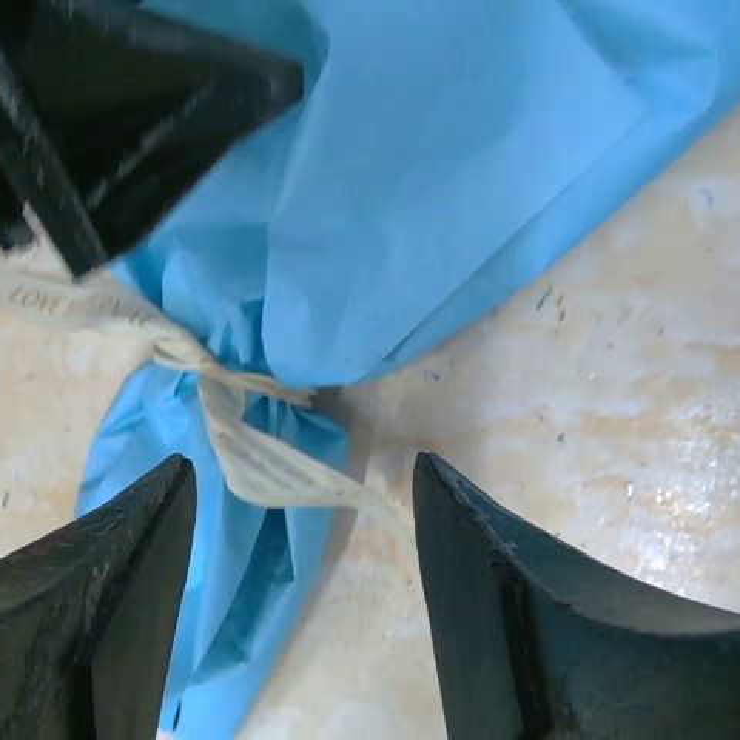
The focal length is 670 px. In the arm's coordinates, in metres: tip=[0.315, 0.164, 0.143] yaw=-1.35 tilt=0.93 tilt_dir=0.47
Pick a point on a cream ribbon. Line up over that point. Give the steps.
Cream ribbon: at (278, 478)
Where the gripper would land: (404, 433)
Error right in the image: about -0.033 m
Error up in the image: about -0.013 m
Image right, in the arm's axes = (cos(yaw), sin(yaw)) = (cos(-1.35), sin(-1.35)) = (0.219, -0.976)
Image up, in the arm's axes = (-sin(yaw), cos(yaw)) = (0.976, 0.219)
Move = error right * image right + error up * image up = -0.033 * (0.219, -0.976) + (-0.013) * (0.976, 0.219) = (-0.020, 0.029) m
New position = tip + move = (0.315, 0.164) + (-0.020, 0.029) = (0.295, 0.193) m
Length of the move = sqrt((-0.020)^2 + 0.029^2) = 0.035 m
Lined up already (within 0.02 m)? 0.035 >= 0.02, so no
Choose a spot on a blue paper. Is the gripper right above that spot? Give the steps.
Blue paper: at (495, 114)
Where the gripper would land: (404, 433)
Error right in the image: about 0.038 m
Error up in the image: about 0.097 m
Image right, in the arm's axes = (cos(yaw), sin(yaw)) = (cos(-1.35), sin(-1.35)) = (0.219, -0.976)
Image up, in the arm's axes = (-sin(yaw), cos(yaw)) = (0.976, 0.219)
Move = error right * image right + error up * image up = 0.038 * (0.219, -0.976) + 0.097 * (0.976, 0.219) = (0.103, -0.016) m
New position = tip + move = (0.315, 0.164) + (0.103, -0.016) = (0.418, 0.148) m
Length of the move = sqrt(0.103^2 + (-0.016)^2) = 0.104 m
Lined up (within 0.02 m)? 0.104 >= 0.02, so no
